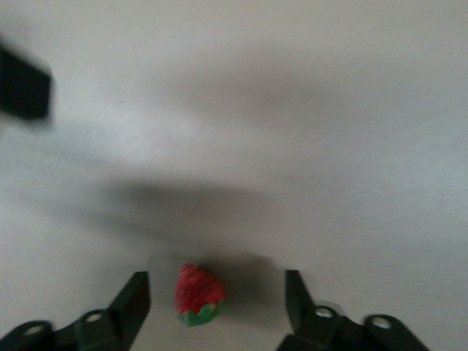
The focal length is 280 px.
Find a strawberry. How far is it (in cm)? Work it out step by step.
Location: (200, 294)
Opposite edges: (175, 291), (222, 301)
Apparent size = √((222 − 175)² + (301 − 291)²) = 48 px
True size ≈ 3.0 cm
Depth = focal length × true size / apparent size = 280 × 3.0 / 48 = 17.5 cm
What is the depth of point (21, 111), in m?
0.115
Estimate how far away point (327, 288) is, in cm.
16.9
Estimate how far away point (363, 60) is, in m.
0.171
